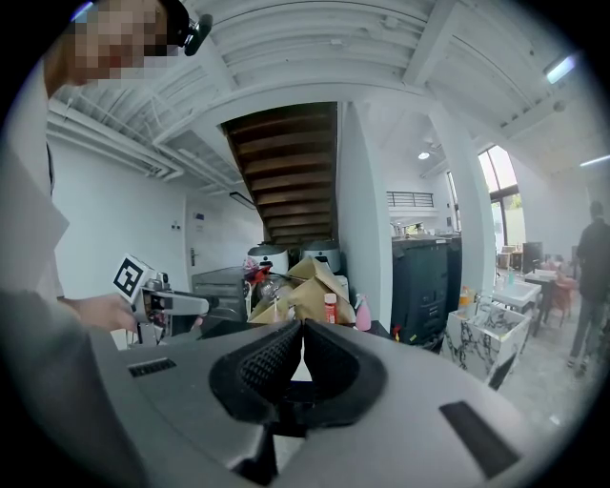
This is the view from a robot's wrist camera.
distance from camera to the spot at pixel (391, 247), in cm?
roughly 94.9 cm
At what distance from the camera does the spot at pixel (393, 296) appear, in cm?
roughly 111.0 cm
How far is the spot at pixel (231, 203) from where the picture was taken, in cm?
roughly 340.1 cm
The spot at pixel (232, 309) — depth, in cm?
roughly 96.1 cm
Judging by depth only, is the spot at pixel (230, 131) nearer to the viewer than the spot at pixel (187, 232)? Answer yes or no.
yes
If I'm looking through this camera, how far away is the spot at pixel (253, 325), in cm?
roughly 82.4 cm
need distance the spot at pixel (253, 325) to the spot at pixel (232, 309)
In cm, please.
roughly 25.7 cm
